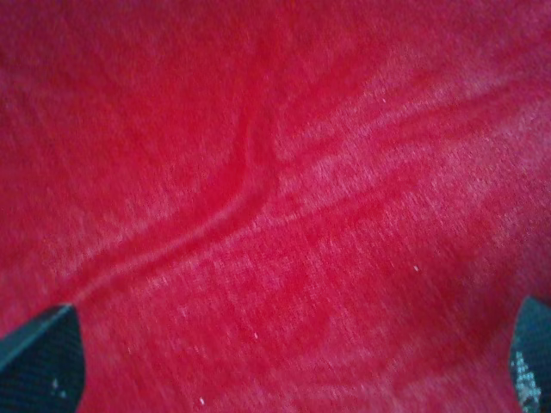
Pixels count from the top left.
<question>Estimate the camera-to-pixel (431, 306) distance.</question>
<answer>36 centimeters</answer>
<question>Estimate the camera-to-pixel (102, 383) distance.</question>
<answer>38 centimeters</answer>
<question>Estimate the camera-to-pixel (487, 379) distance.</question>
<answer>36 centimeters</answer>
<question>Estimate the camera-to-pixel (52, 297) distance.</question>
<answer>39 centimeters</answer>
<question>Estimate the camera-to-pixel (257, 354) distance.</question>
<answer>37 centimeters</answer>
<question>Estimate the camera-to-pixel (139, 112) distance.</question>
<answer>39 centimeters</answer>
